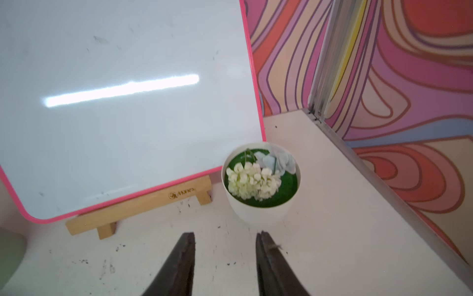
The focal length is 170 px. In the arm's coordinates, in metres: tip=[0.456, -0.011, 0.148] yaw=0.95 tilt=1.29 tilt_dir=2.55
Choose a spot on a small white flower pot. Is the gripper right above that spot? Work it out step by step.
Small white flower pot: pixel (256, 210)
Where the gripper would land: (240, 292)
Gap right in the image ≈ 0.024 m
Gap up in the image ≈ 0.056 m
Image right, in the arm's axes = (cos(yaw), sin(yaw)) = (cos(0.95), sin(0.95)) = (0.582, 0.813)
Image up, in the arm's axes = (-sin(yaw), cos(yaw)) = (-0.813, 0.582)
Move = gap right × image right + gap up × image up = 0.024 × (0.582, 0.813) + 0.056 × (-0.813, 0.582) = (-0.032, 0.052) m
New position = tip + move = (0.456, -0.011) + (-0.032, 0.052) = (0.424, 0.041) m
Length of the move = √((-0.032)² + 0.052²) = 0.061 m
Lined up (within 0.02 m)? 0.061 ≥ 0.02, so no
